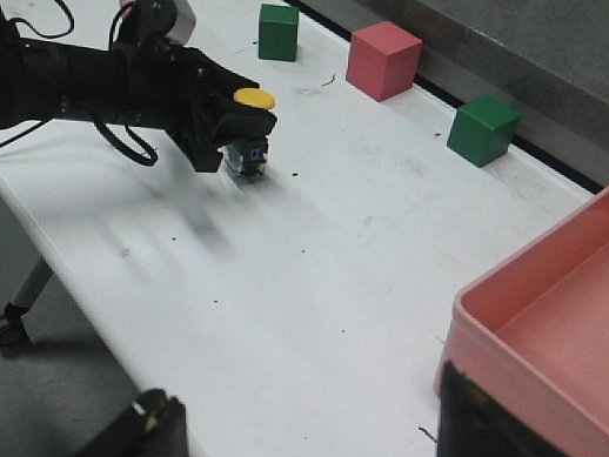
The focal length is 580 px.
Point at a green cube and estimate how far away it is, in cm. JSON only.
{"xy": [484, 123], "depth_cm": 59.5}
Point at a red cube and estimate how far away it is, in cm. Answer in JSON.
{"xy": [383, 58], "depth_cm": 65.5}
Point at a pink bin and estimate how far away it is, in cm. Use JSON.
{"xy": [563, 334], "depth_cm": 48.0}
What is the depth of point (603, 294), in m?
0.511
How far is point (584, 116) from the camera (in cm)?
57.4
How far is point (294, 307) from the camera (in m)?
0.485
